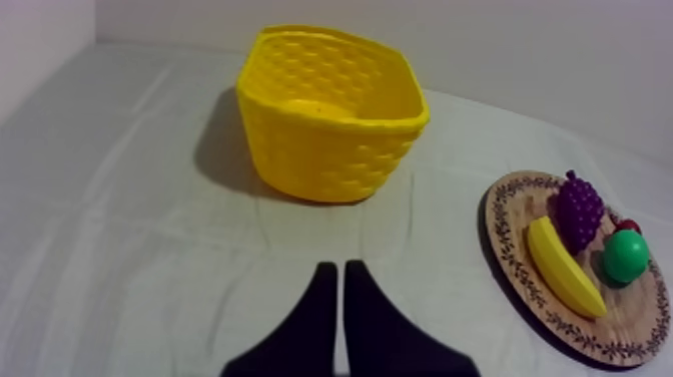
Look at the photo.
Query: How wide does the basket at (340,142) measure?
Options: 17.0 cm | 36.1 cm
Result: 17.0 cm
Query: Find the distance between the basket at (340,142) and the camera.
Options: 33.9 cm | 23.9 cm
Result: 33.9 cm
